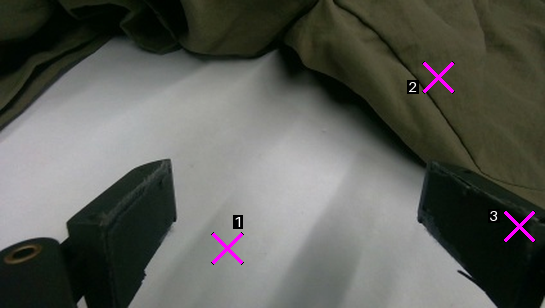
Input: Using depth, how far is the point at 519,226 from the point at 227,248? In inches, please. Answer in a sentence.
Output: Taking depth into account, the point at 519,226 and the point at 227,248 are 3.8 in apart.
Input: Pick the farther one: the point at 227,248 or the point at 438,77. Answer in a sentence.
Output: Of the point at 227,248 and the point at 438,77, the one farther from the camera is the point at 438,77.
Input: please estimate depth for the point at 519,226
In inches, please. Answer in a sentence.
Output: Measured from the camera, the point at 519,226 is 2.4 in away.
